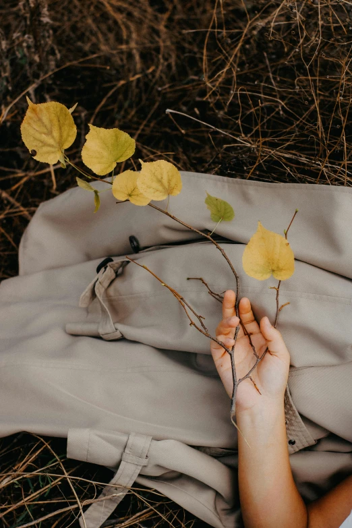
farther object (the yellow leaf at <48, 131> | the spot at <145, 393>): spot at <145, 393>
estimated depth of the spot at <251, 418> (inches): 39.3
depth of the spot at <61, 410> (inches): 42.9
